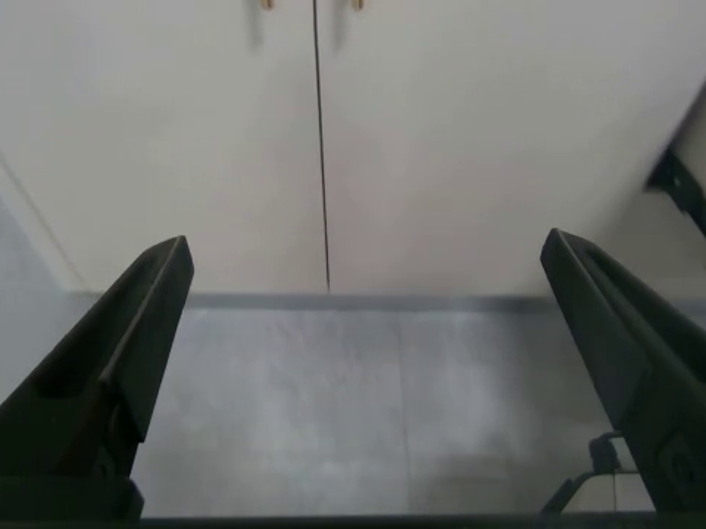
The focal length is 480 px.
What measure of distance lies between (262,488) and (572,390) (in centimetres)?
56.9

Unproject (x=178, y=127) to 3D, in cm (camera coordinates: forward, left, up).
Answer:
(59.6, 21.8, 17.2)

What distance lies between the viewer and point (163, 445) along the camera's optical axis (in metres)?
0.810

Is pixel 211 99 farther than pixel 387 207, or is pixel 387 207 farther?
pixel 387 207

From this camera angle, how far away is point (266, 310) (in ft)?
3.315

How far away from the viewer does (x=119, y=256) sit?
78.6 centimetres

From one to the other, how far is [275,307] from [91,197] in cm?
43.1

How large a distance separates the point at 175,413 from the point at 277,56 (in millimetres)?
637

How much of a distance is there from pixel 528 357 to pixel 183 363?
0.662 meters

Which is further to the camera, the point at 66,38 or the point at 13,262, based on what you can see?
the point at 13,262

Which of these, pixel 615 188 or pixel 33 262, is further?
pixel 33 262

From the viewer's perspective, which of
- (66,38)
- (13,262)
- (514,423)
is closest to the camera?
(66,38)

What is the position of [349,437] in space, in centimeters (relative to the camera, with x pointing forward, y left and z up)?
(82.3, 0.6, -29.7)

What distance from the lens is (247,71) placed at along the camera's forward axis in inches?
21.28

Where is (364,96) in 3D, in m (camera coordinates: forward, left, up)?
(0.565, -0.013, 0.197)

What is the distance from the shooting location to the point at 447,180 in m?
0.661

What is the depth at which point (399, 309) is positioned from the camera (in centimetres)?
100.0

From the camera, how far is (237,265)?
2.631 feet

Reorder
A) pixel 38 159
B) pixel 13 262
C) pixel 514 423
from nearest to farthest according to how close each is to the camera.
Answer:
pixel 38 159, pixel 13 262, pixel 514 423

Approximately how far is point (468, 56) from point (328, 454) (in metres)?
0.632

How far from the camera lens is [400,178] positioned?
65.9cm

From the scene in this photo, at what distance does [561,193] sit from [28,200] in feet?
2.521

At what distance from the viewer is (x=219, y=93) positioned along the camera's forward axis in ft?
1.841
